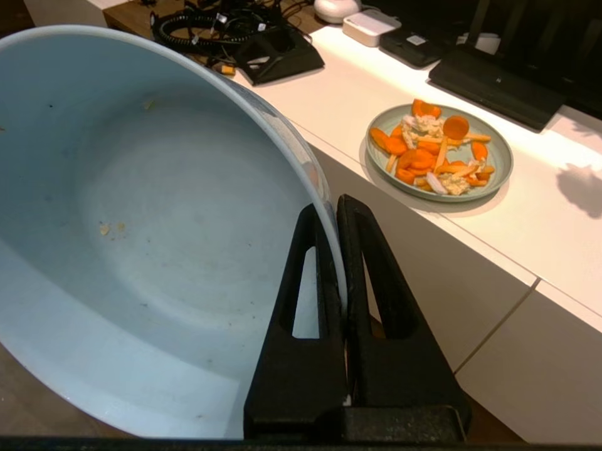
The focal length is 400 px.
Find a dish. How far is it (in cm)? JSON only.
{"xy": [466, 180], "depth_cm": 50.0}
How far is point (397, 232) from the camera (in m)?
0.552
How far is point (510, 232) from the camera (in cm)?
48.8
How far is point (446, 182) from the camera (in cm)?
50.1
